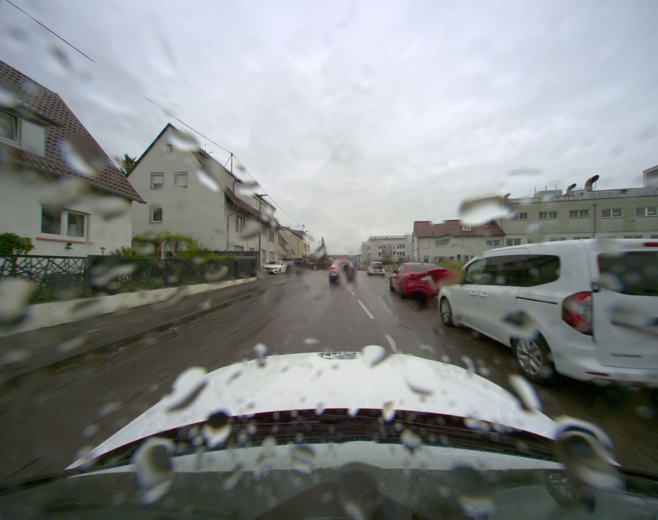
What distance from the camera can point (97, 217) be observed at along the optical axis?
10553 millimetres

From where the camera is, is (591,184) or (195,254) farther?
(591,184)

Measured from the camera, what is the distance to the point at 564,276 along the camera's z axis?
2.83 metres

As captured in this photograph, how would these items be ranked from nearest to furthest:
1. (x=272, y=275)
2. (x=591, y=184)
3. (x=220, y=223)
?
(x=220, y=223) → (x=272, y=275) → (x=591, y=184)

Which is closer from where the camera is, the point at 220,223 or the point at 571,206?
the point at 220,223

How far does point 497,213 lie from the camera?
51117 mm

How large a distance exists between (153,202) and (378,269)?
21.7 meters

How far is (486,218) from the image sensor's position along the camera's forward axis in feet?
173

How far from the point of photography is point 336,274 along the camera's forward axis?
1655 centimetres

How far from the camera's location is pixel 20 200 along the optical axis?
8034mm

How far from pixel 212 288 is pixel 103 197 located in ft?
19.7

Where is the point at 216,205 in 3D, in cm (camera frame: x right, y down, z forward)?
(-943, -425, 1987)

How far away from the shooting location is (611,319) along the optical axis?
2571 mm

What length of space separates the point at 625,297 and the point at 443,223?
183 feet

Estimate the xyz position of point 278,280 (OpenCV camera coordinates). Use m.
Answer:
(-4.18, 1.63, 18.69)

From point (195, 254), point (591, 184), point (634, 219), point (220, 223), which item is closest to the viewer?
point (195, 254)

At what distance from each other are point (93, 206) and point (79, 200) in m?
0.58

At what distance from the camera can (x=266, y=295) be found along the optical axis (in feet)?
37.7

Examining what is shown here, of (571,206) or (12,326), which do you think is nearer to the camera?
(12,326)

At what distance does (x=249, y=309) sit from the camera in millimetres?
8256

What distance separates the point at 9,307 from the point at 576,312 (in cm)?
952

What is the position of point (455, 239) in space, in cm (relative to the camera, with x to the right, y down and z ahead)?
(2458, -380, 4971)

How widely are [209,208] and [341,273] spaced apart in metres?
12.2
